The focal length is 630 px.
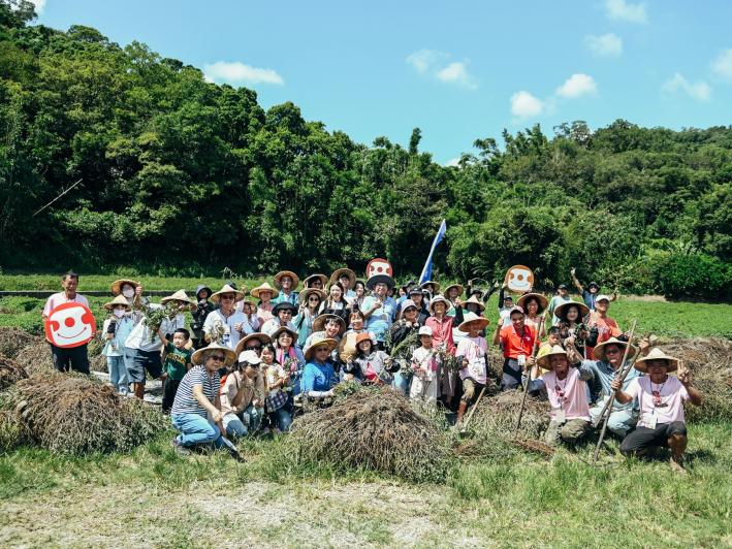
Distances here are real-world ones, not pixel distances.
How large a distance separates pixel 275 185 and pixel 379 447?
96.9 feet

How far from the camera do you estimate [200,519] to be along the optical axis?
5178mm

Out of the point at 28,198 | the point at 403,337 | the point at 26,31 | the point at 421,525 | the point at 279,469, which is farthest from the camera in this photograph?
the point at 26,31

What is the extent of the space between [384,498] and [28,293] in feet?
69.1

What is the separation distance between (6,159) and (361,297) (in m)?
25.0

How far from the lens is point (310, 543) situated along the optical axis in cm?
486

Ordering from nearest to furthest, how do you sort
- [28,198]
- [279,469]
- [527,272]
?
[279,469] < [527,272] < [28,198]

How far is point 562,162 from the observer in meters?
53.6

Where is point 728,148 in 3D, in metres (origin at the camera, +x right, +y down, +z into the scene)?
(43.19, -15.08, 74.80)

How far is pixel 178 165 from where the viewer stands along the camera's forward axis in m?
33.3

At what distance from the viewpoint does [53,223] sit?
31.9 meters

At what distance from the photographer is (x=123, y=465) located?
21.0 ft

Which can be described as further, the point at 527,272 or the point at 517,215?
the point at 517,215

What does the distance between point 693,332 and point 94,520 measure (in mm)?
15855

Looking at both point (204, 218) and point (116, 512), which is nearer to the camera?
point (116, 512)

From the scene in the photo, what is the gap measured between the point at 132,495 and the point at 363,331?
3755 mm

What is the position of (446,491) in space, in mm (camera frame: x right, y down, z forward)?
(763, 2060, 5937)

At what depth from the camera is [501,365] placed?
10.2 m

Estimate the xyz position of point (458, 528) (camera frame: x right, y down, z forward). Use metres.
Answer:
(0.77, 2.10, 5.17)

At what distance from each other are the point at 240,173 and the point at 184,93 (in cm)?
739

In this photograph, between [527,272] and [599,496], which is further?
[527,272]

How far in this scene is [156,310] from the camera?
8597 mm

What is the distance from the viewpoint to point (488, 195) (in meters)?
37.9
